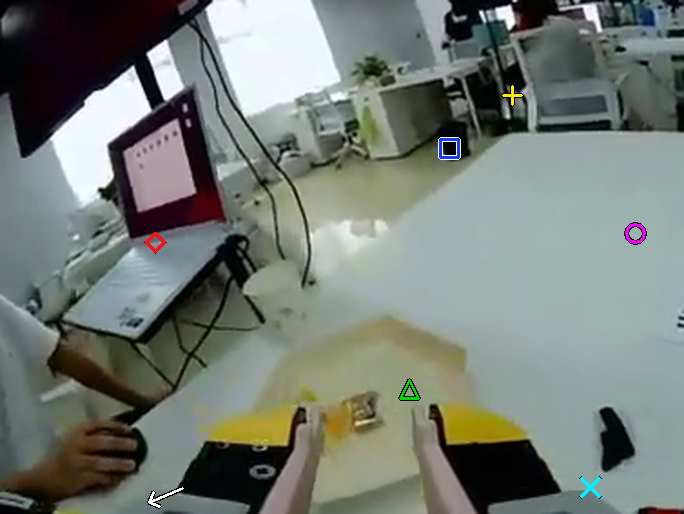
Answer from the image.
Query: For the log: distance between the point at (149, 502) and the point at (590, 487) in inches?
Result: 10.9 in
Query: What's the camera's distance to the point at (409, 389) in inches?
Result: 13.5 in
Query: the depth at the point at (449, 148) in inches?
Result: 129.3 in
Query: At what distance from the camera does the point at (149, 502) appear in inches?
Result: 2.1 in
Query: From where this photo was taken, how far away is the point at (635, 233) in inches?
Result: 15.4 in
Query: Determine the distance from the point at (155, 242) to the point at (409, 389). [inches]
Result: 23.6 in
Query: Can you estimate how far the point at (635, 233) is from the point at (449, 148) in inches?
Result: 122.3 in
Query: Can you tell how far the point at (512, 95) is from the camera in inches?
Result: 141.8 in
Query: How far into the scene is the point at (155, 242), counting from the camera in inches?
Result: 28.3 in
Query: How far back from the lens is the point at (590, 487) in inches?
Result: 7.5 in
